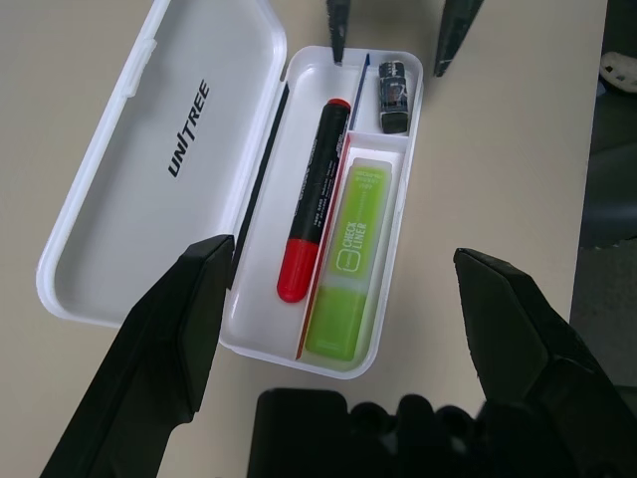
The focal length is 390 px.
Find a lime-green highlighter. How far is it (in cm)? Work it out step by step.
Position in the image: (345, 279)
Edges: (327, 357), (372, 160)
Apparent size = √((372 − 327)² + (357 − 160)²) = 202 px
Real size ≈ 11.3 cm
Distance from the camera = focal length × real size / apparent size = 390 × 11.3 / 202 = 21.8 cm
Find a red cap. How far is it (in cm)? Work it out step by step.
Position in the image: (300, 259)
Edges: (289, 301), (304, 240)
Apparent size = √((304 − 289)² + (301 − 240)²) = 63 px
Real size ≈ 3.4 cm
Distance from the camera = focal length × real size / apparent size = 390 × 3.4 / 63 = 21.0 cm
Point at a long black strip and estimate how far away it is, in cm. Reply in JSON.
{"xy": [286, 90], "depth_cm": 25.7}
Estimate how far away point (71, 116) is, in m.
0.29
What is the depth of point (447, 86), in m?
0.25
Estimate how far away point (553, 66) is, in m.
0.24
